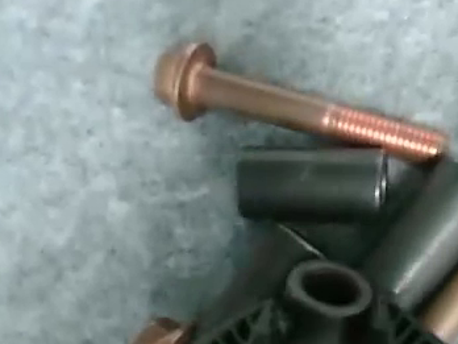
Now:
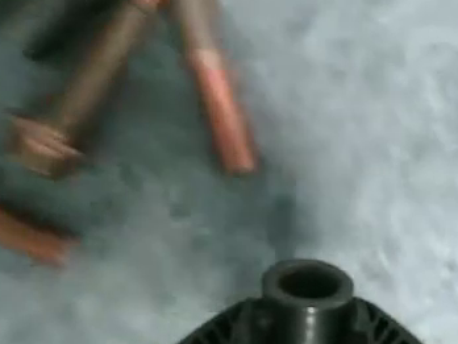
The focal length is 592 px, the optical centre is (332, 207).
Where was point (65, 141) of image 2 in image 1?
out of view
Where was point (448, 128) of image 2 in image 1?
out of view
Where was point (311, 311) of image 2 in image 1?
moved
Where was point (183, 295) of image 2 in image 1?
out of view
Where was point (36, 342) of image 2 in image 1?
out of view
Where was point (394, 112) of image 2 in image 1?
out of view
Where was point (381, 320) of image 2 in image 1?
on the gripper
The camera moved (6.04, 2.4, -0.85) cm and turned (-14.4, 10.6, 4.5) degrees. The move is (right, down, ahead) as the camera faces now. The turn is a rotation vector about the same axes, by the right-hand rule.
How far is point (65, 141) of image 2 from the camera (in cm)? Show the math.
Match in image 1: out of view, so can't triangulate
Estimated depth ~ 13.8 cm
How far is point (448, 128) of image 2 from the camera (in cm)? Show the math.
Match in image 1: out of view, so can't triangulate
Estimated depth ~ 14.7 cm
